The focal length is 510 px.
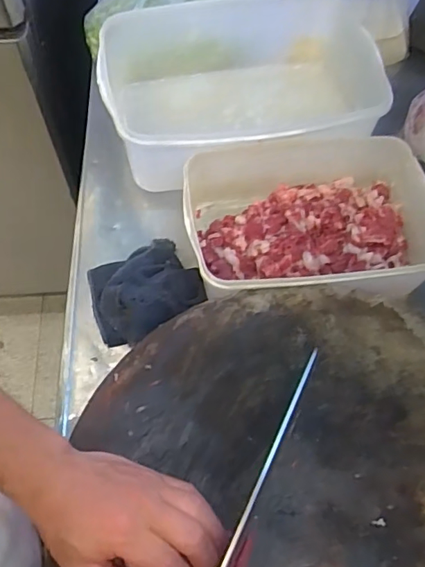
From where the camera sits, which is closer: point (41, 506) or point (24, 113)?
point (41, 506)

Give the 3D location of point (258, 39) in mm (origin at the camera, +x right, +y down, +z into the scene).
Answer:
(66, -346, 728)

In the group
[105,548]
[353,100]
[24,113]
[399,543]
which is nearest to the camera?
[105,548]

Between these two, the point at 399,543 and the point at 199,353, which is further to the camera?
the point at 199,353

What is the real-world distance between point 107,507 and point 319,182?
1.466 feet

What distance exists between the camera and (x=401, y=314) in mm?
480

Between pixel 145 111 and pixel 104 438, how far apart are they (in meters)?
0.467

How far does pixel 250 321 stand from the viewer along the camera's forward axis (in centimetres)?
47.6

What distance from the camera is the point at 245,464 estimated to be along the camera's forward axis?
1.363 ft

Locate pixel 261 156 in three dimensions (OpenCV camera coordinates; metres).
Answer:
(0.056, -0.144, 0.583)

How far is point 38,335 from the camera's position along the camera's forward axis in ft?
4.634

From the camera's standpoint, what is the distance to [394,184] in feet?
2.012

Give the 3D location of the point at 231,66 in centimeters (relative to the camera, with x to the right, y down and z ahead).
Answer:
(2.8, -31.8, 75.3)

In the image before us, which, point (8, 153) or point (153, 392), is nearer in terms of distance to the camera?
point (153, 392)

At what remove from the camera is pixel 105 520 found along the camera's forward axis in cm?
33.4

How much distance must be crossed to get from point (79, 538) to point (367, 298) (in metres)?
0.320

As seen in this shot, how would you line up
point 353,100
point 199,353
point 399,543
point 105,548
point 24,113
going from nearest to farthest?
point 105,548 < point 399,543 < point 199,353 < point 353,100 < point 24,113

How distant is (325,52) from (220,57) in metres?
0.154

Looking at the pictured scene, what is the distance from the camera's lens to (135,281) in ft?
1.785

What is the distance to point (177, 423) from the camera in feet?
1.414

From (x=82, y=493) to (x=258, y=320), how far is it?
0.214 m

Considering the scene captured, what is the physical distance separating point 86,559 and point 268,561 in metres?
0.135

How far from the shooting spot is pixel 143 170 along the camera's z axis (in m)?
0.604
